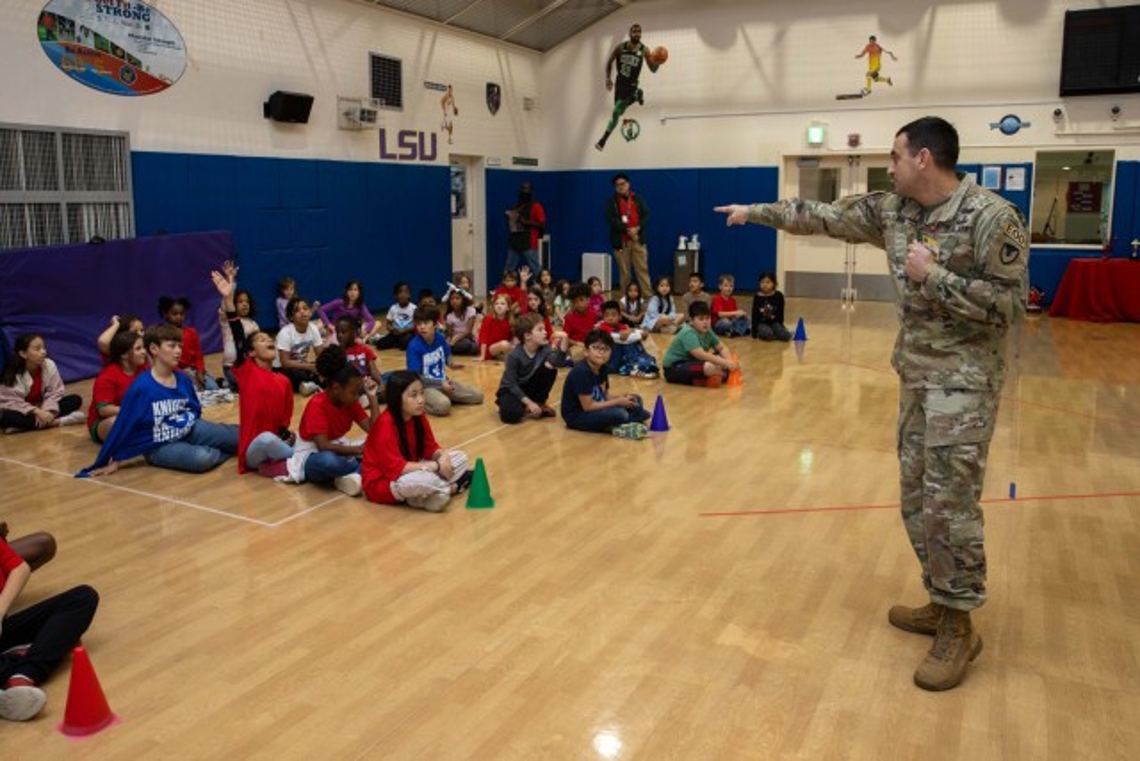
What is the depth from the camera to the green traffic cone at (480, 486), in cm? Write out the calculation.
Opposite edges: (480, 457), (480, 509)
Physical size across the line of sight ≈ 33.7 cm
Size in the image = 509 - 457 = 52 px
Focal length ≈ 960 px
Depth = focal length · physical size / size in the image = 960 · 33.7 / 52 = 622.2 cm
